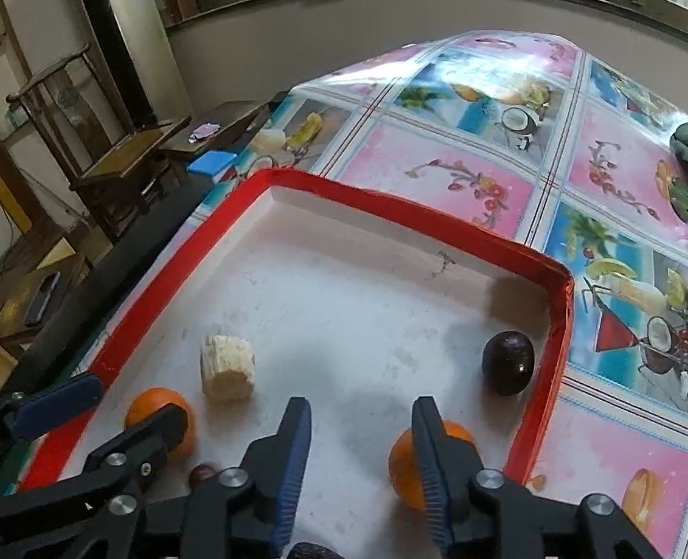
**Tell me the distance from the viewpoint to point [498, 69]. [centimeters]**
28.3

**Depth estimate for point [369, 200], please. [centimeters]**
20.2

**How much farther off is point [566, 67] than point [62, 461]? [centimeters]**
14.8

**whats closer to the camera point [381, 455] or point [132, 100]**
point [381, 455]

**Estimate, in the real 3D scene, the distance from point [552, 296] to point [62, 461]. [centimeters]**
27.4

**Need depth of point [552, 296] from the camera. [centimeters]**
16.5

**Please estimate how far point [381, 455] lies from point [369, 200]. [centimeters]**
13.1

